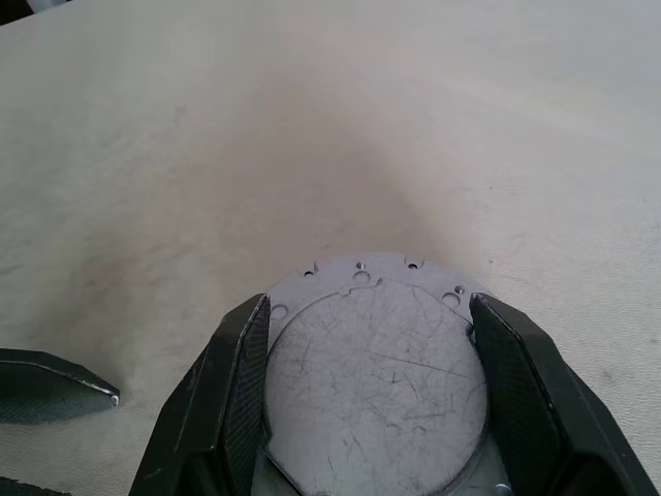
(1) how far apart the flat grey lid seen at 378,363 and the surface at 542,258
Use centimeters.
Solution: 8 cm
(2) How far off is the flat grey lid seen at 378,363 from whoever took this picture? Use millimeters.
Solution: 90 mm
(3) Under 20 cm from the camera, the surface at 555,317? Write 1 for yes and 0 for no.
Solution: 1
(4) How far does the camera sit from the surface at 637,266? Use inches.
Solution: 5 in
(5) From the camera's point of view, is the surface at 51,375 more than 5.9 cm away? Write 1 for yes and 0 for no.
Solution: 1
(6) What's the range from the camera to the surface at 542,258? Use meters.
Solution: 0.14 m
